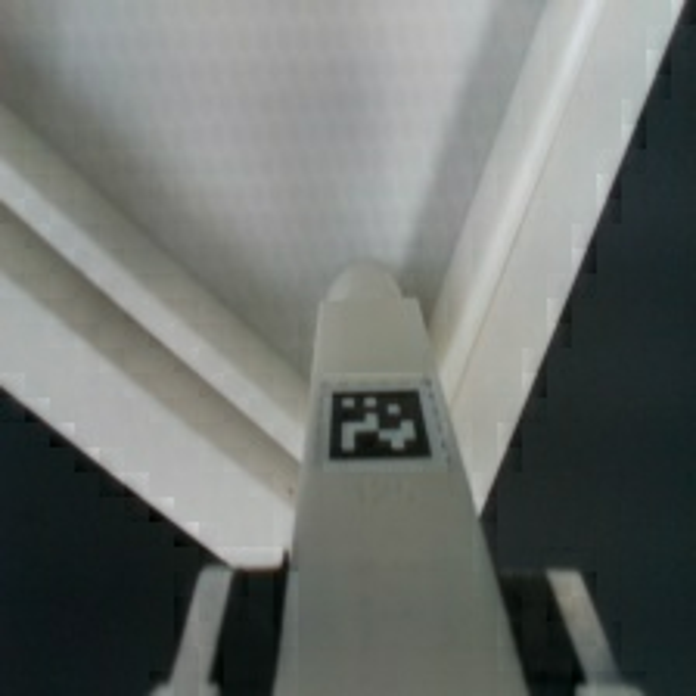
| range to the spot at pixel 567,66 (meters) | 0.144 |
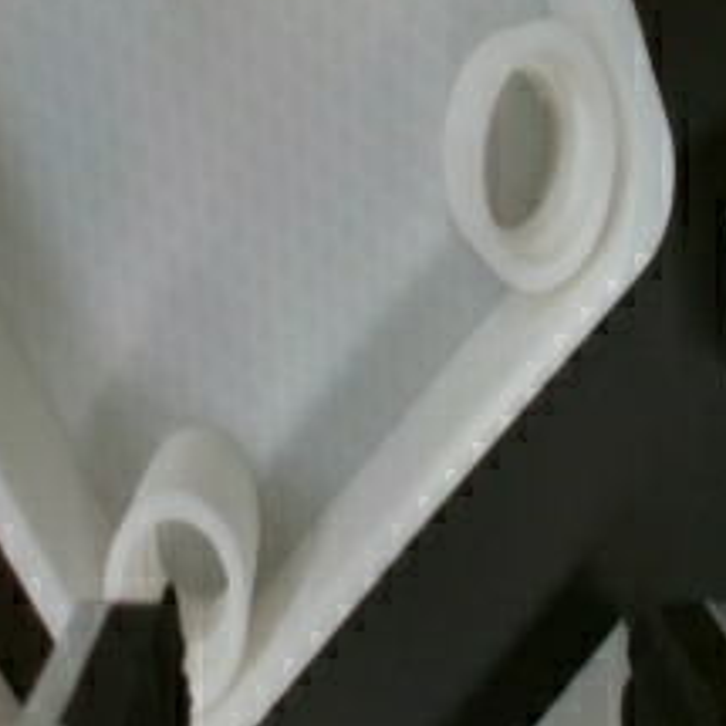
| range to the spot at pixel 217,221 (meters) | 0.141 |
